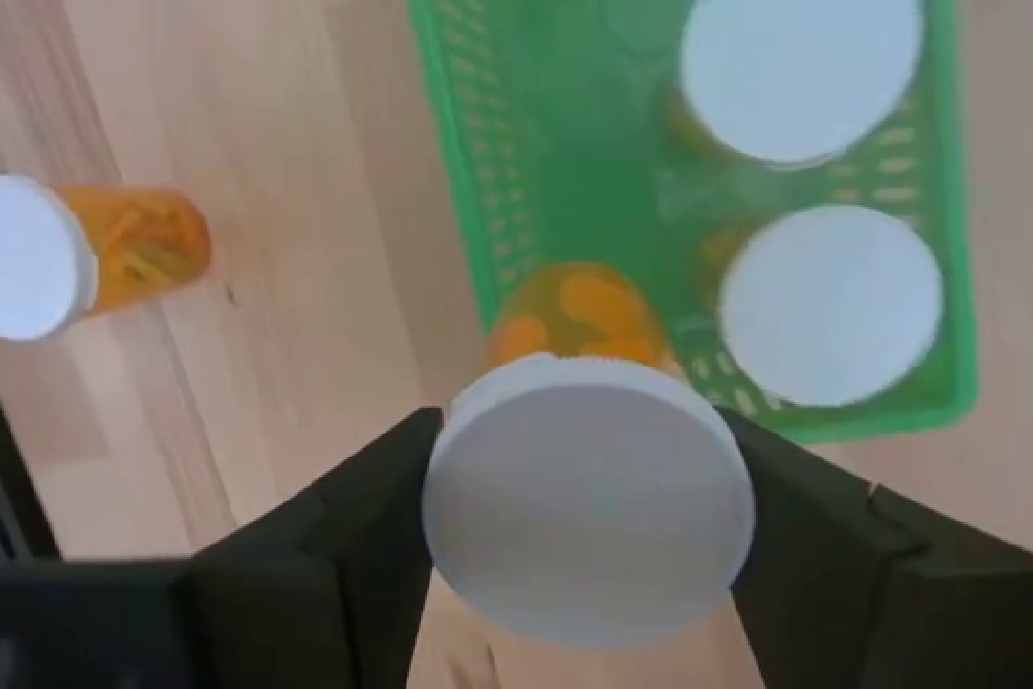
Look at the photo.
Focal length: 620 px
Prompt: Could you tell me whether the white cap @ 588,498 would fit into a gap 0.02 meters wide? Return JSON.
Response: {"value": false}

Prompt: ok so the white cap @ 588,498 and the slatted green plastic basket, which one is further away from the camera in this shot
Return JSON.
Response: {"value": "slatted green plastic basket"}

